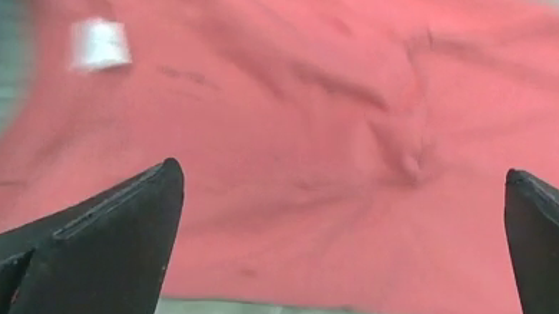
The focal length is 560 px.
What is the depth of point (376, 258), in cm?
38.1
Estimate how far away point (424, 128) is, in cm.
42.7
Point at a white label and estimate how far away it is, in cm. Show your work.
Location: (99, 40)
Edges: (102, 19), (102, 68)
Apparent size = 68 − 19 = 49 px
Physical size ≈ 3.2 cm
Depth = focal length × physical size ÷ apparent size = 560 × 3.2 ÷ 49 = 36.6 cm
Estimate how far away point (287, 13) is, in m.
0.407
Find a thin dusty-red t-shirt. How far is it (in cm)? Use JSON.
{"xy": [344, 93], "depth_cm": 40.1}
